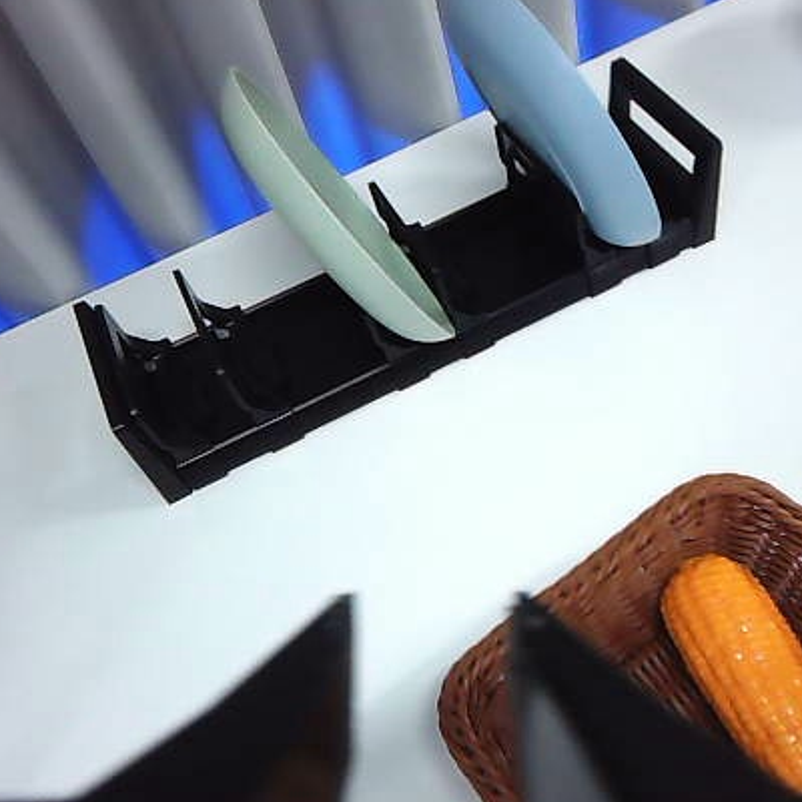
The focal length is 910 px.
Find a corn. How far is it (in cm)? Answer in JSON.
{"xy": [740, 648], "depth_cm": 40.1}
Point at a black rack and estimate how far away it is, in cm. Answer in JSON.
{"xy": [201, 404], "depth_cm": 60.9}
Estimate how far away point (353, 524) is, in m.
0.55
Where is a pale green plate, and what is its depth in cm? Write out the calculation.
Pixel: (289, 169)
Opposite edges: (222, 92), (433, 339)
Apparent size = sqrt((433 - 222)^2 + (339 - 92)^2) = 325 px
Actual size: about 17.8 cm
Depth = focal length * actual size / apparent size = 910 * 17.8 / 325 = 49.8 cm
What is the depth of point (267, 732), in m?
0.09
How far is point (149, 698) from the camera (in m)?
0.51
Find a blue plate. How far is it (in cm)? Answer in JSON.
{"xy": [526, 77], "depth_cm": 48.4}
